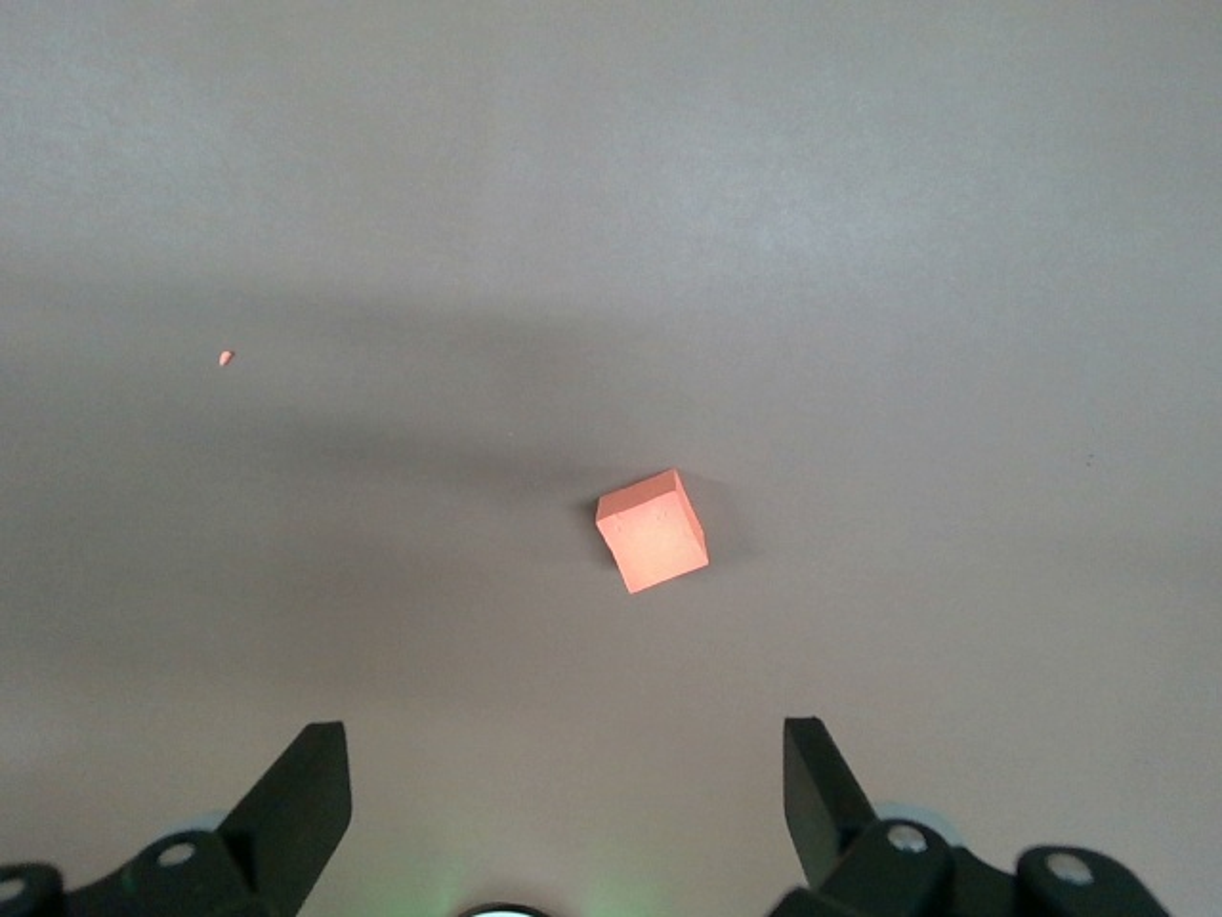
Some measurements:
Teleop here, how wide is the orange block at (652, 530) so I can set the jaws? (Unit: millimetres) approx. 63 millimetres
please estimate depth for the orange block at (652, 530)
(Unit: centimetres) approx. 51.7 centimetres
